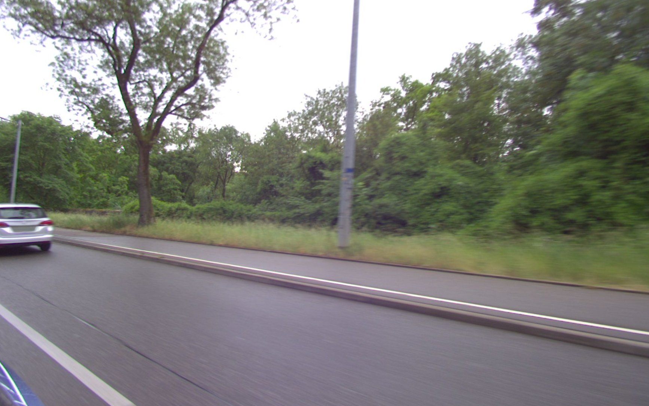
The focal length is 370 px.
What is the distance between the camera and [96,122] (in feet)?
64.1

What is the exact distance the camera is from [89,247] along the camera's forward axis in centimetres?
1195

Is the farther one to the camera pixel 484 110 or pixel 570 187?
pixel 484 110

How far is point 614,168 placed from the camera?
30.3ft

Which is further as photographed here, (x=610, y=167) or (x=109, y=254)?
(x=109, y=254)

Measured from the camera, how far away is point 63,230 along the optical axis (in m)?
10.3

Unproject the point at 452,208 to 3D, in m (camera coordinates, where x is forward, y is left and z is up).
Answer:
(12.35, -4.14, -0.15)

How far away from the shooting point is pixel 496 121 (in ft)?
56.6

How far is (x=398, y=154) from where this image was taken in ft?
47.3

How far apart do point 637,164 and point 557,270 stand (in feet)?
13.4

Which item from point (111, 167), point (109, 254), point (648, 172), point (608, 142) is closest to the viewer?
point (648, 172)

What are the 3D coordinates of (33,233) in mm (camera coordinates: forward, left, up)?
(9590, 7762, -799)

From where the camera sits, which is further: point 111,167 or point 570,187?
point 111,167

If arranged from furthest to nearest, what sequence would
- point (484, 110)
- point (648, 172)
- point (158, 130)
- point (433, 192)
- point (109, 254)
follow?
point (158, 130) > point (484, 110) > point (433, 192) > point (109, 254) > point (648, 172)

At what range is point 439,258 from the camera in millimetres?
8304

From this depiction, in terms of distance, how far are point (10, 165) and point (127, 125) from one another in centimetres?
2498

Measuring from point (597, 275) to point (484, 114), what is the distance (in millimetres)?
10514

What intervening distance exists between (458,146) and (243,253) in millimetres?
12099

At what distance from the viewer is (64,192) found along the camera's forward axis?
3525 centimetres

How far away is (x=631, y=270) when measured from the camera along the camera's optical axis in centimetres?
648

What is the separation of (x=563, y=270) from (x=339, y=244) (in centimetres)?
490

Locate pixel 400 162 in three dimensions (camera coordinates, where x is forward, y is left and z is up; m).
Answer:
(14.31, -2.86, 1.49)

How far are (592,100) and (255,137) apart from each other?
127 ft
